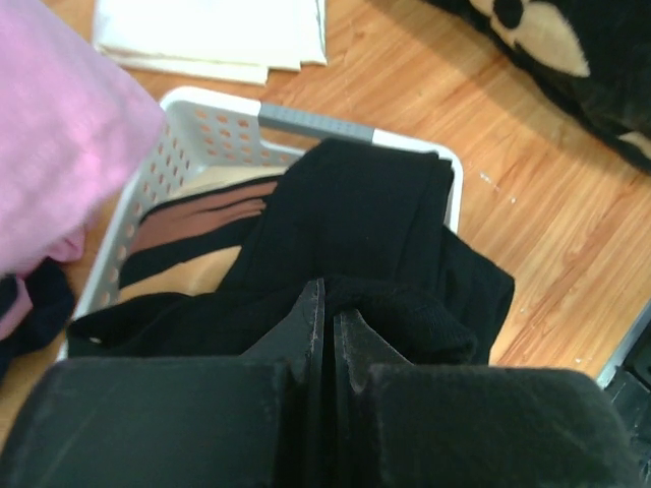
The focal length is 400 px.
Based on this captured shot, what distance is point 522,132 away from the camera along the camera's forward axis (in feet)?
1.267

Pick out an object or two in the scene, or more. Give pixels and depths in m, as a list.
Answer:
- white basket (315, 122): 0.270 m

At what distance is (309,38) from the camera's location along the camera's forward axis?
1.235 ft

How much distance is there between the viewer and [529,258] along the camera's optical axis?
1.143ft

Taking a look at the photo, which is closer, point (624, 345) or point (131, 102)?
point (131, 102)

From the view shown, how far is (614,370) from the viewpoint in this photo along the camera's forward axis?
32.8 cm

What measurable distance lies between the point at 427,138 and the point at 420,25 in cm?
13.4

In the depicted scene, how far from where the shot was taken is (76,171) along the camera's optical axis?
10.3 centimetres

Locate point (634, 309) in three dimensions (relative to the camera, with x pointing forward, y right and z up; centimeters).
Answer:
(34.5, 26.6, -5.4)

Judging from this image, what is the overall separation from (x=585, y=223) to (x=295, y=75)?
0.304 meters

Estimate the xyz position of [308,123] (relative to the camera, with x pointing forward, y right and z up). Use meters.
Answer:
(0.269, -0.016, 0.084)

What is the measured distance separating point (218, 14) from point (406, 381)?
1.394 ft

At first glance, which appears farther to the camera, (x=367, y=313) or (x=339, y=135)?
(x=339, y=135)

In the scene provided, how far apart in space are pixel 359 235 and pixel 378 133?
10.4cm

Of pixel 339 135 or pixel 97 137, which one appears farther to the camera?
pixel 339 135

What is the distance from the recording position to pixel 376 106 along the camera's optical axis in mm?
377

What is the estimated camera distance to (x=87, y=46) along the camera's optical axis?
0.387 ft

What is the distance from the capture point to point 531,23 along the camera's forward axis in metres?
0.328
